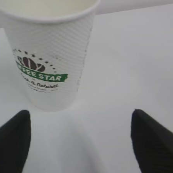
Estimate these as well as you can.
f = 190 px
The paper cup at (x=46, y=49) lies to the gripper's left.
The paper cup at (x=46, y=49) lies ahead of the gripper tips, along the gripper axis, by 3.4 centimetres.
